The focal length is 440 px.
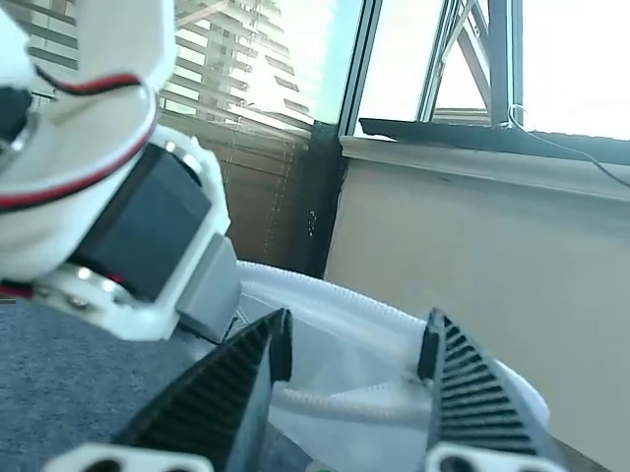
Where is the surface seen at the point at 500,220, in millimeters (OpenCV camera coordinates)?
(202, -19, 520)

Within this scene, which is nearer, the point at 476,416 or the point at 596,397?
the point at 476,416

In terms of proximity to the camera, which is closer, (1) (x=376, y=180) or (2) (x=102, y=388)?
(2) (x=102, y=388)

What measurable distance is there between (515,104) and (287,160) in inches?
14.39

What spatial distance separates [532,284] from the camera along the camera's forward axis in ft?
1.622

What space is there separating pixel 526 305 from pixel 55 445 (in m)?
0.463

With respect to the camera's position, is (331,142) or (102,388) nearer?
(102,388)

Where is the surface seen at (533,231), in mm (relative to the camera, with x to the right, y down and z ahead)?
(225, -6, 490)

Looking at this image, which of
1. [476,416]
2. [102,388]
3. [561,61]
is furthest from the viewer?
[561,61]

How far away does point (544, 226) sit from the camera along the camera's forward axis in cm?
47.8

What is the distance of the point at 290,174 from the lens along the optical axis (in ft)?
2.533

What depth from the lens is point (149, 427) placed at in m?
0.081

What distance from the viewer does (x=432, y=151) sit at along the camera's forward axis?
1.879 feet

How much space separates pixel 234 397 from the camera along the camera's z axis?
94 mm

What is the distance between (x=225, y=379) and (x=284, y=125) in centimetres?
69.2

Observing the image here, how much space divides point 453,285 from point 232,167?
391 millimetres

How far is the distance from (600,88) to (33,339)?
732 mm

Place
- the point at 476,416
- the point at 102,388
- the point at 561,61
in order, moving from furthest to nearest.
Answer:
the point at 561,61 → the point at 102,388 → the point at 476,416

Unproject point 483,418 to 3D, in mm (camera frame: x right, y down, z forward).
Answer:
(30, 35, 86)

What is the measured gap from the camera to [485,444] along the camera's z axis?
0.260 feet

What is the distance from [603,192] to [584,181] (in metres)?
0.021

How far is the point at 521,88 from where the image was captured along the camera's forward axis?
0.644 metres

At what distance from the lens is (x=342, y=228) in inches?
29.96
